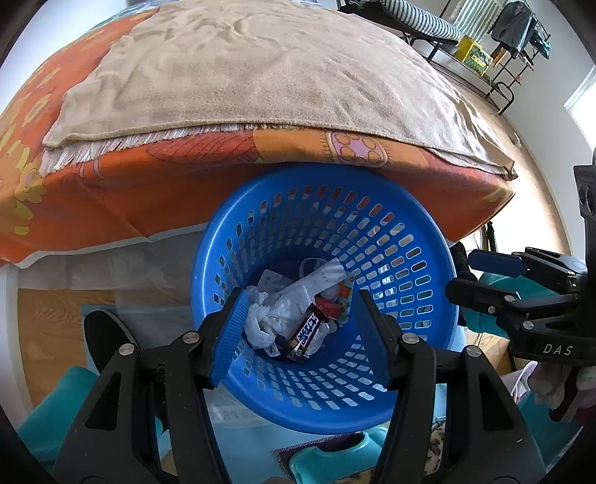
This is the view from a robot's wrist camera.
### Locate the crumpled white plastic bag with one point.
(268,317)

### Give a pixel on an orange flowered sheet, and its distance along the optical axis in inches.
(111,201), 6.2in

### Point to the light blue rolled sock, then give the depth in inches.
There isn't a light blue rolled sock in this view.

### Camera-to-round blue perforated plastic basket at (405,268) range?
10.5in

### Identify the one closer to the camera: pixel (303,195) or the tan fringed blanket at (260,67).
the tan fringed blanket at (260,67)

